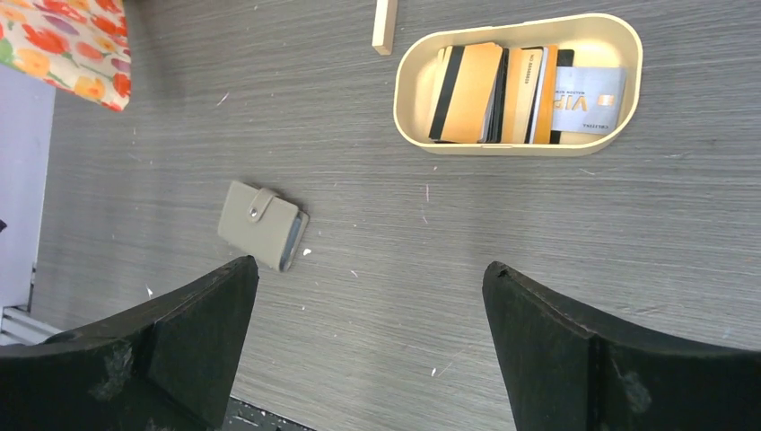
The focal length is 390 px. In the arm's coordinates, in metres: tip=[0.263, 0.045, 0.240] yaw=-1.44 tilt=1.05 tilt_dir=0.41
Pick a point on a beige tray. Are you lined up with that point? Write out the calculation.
Beige tray: pixel (598, 35)
Spot straight below the gripper: (478, 265)
Error right in the image ≈ 0.104 m
Error up in the image ≈ 0.180 m
Image right, in the arm's axes = (cos(yaw), sin(yaw)) = (cos(-1.44), sin(-1.44)) = (0.130, -0.991)
Image up, in the arm's axes = (-sin(yaw), cos(yaw)) = (0.991, 0.130)
Move = error right · image right + error up · image up = 0.104 · (0.130, -0.991) + 0.180 · (0.991, 0.130) = (0.192, -0.080) m
Goal = tip + move = (0.263, 0.045) + (0.192, -0.080) = (0.455, -0.035) m
Distance to move = √(0.192² + (-0.080)²) = 0.208 m
Lined up (within 0.02 m)? 0.208 ≥ 0.02, so no
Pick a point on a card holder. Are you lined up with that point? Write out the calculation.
Card holder: pixel (262, 222)
Spot straight below the gripper: (478, 265)
Error right in the image ≈ -0.235 m
Error up in the image ≈ 0.048 m
Image right, in the arm's axes = (cos(yaw), sin(yaw)) = (cos(-1.44), sin(-1.44)) = (0.130, -0.991)
Image up, in the arm's axes = (-sin(yaw), cos(yaw)) = (0.991, 0.130)
Move = error right · image right + error up · image up = -0.235 · (0.130, -0.991) + 0.048 · (0.991, 0.130) = (0.017, 0.239) m
Goal = tip + move = (0.263, 0.045) + (0.017, 0.239) = (0.280, 0.284) m
Distance to move = √(0.017² + 0.239²) = 0.240 m
Lined up (within 0.02 m)? 0.240 ≥ 0.02, so no
